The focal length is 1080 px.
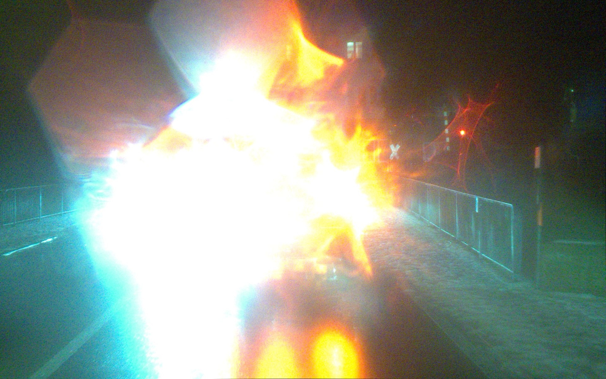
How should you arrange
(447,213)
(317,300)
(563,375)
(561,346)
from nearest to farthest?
(563,375) < (561,346) < (317,300) < (447,213)

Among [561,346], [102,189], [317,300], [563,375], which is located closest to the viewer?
[563,375]

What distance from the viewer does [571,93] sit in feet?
118

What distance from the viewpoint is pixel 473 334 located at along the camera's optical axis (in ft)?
32.1

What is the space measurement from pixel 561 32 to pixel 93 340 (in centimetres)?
2572

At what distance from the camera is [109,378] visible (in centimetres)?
774

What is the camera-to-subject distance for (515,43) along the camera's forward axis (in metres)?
31.5

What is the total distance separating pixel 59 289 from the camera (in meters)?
13.3

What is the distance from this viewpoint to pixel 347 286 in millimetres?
13304

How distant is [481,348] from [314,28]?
65621 mm

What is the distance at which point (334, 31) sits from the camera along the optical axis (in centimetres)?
7279

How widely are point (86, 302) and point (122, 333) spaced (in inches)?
83.9

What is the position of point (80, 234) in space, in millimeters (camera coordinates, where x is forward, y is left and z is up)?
(25038, 5097, -1118)

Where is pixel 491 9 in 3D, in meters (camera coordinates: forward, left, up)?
(36.60, -6.44, 5.90)

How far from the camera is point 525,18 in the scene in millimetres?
31452

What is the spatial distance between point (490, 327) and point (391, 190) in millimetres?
40266

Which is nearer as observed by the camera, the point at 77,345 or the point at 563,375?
the point at 563,375

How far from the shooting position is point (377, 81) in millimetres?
72283

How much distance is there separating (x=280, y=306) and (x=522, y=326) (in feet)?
13.0

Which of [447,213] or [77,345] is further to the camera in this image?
[447,213]

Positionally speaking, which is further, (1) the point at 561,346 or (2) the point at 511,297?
(2) the point at 511,297

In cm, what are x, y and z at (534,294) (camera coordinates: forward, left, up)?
(1227, -265, -122)

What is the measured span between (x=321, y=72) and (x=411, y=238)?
5300cm
